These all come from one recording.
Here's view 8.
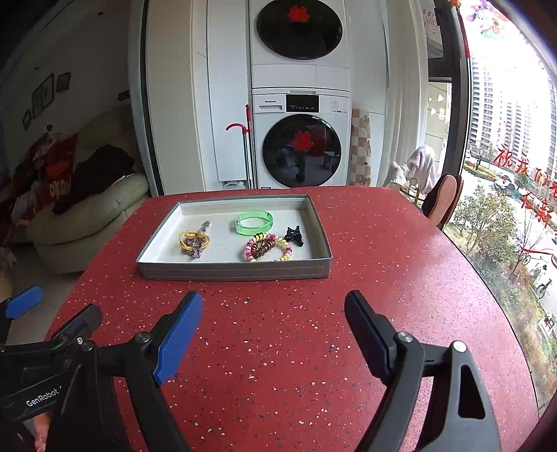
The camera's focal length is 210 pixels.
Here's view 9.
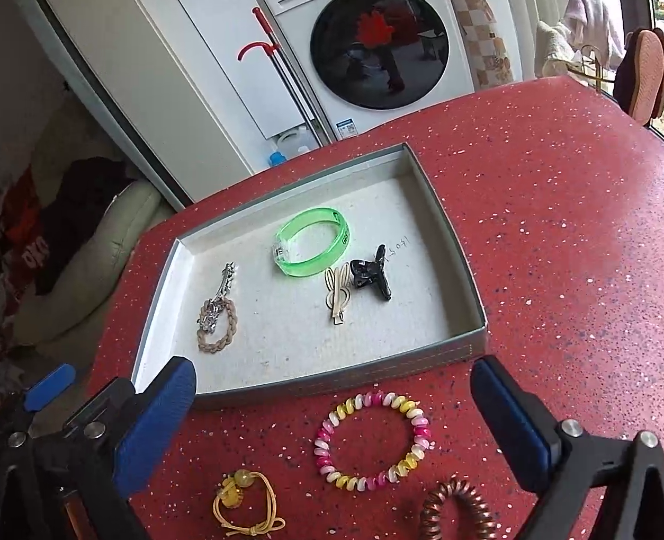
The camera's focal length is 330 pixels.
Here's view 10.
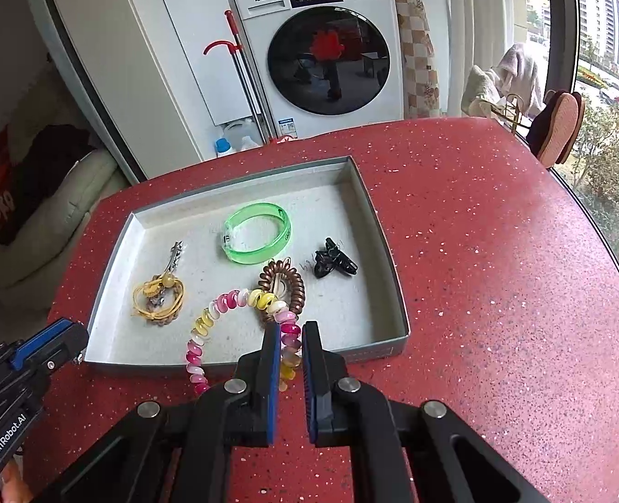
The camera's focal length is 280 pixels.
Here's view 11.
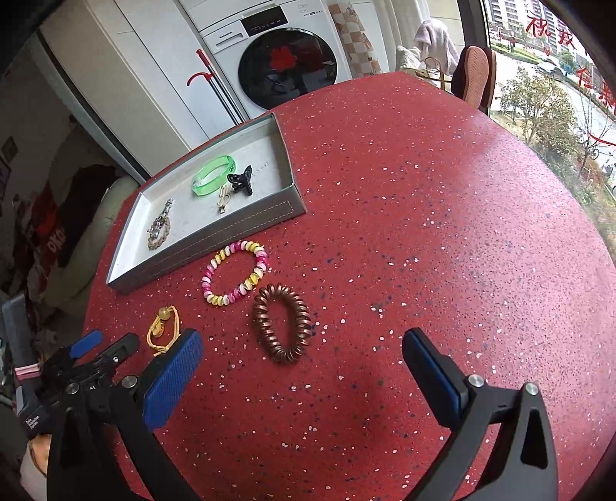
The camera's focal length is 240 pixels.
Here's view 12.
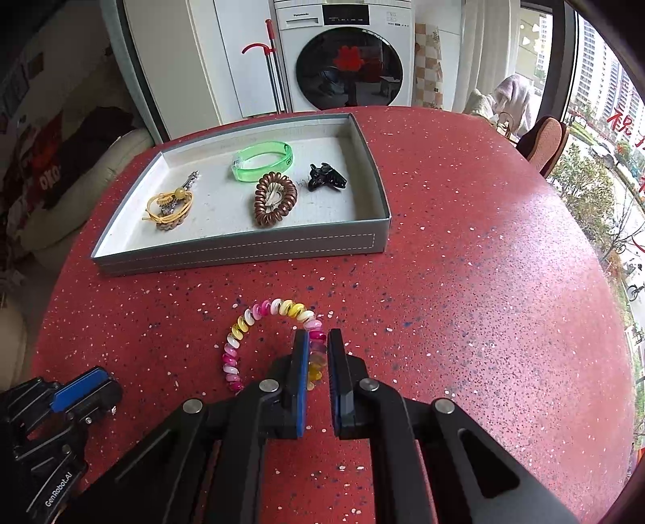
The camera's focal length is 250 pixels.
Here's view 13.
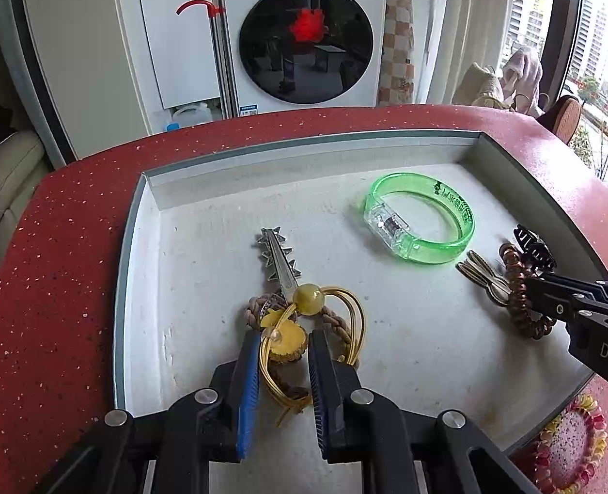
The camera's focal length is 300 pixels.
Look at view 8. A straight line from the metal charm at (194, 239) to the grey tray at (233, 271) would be one hundred nineteen millimetres long.
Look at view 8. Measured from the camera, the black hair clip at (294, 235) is three hundred fifty-four millimetres away.
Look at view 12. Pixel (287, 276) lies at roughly one hundred eighty-six millimetres from the camera.
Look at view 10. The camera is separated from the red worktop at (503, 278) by two hundred fourteen millimetres.
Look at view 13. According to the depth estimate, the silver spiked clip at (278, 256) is one hundred sixty-four millimetres from the camera.
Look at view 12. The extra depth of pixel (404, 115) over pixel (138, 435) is two hundred twenty-two millimetres.
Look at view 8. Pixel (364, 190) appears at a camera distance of five hundred fifty-five millimetres.
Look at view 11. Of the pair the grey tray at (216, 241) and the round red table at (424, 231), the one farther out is the grey tray.
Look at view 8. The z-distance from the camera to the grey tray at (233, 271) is two hundred eighty-three millimetres.
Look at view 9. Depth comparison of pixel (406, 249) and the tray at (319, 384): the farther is pixel (406, 249).
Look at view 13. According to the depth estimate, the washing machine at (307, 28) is eight hundred forty-eight millimetres from the camera.
